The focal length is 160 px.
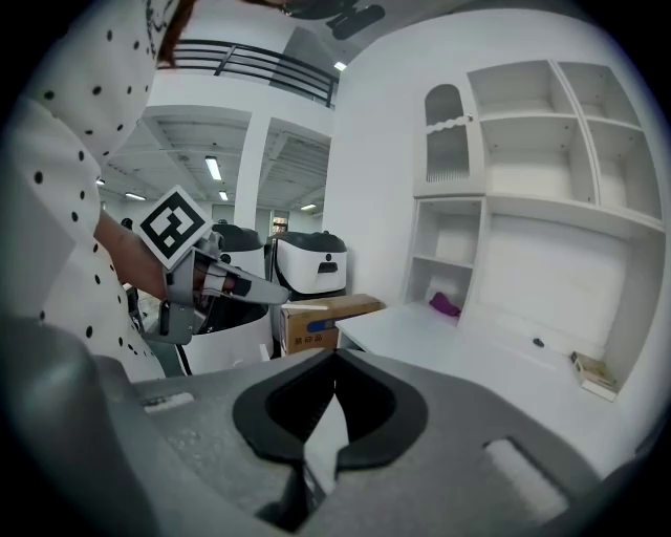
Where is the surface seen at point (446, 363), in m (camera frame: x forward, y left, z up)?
(0.336, -0.294, -0.251)

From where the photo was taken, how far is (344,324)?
1.702ft

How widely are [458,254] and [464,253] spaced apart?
33 mm

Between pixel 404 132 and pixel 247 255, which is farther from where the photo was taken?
pixel 404 132

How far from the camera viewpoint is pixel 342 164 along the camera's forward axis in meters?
1.526

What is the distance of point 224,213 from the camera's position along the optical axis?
4.452 m

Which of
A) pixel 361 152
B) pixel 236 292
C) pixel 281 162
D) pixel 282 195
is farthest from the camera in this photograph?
pixel 282 195

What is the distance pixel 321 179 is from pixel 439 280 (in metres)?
4.023

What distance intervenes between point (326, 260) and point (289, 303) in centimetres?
41.2

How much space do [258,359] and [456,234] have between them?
132.4 cm

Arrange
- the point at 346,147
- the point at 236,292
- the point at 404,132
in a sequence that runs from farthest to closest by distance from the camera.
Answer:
the point at 346,147 → the point at 404,132 → the point at 236,292

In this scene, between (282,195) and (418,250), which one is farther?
(282,195)

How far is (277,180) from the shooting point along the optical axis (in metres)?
4.132

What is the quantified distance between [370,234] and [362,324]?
0.850 meters

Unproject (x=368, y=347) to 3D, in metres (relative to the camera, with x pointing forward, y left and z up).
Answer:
(0.408, -0.090, -0.216)

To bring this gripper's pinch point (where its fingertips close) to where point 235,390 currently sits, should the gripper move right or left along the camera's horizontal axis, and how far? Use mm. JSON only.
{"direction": "left", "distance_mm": 35}

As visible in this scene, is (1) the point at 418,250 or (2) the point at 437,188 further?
(1) the point at 418,250

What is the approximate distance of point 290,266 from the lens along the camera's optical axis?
1.035 meters

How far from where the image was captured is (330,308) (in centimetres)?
82.9

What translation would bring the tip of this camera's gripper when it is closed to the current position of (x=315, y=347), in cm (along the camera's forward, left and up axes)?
(70.8, 10.7, -37.7)

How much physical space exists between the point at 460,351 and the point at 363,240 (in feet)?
3.424

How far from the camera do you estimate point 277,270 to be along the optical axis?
1.109 metres

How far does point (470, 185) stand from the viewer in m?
0.422

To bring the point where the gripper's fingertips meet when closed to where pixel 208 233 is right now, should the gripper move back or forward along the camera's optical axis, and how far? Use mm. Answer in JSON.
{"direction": "forward", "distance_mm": 24}

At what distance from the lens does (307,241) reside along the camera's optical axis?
3.401 ft

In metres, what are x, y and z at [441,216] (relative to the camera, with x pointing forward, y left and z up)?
(0.740, -0.573, 0.286)

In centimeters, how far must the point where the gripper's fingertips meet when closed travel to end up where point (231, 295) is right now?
12.6
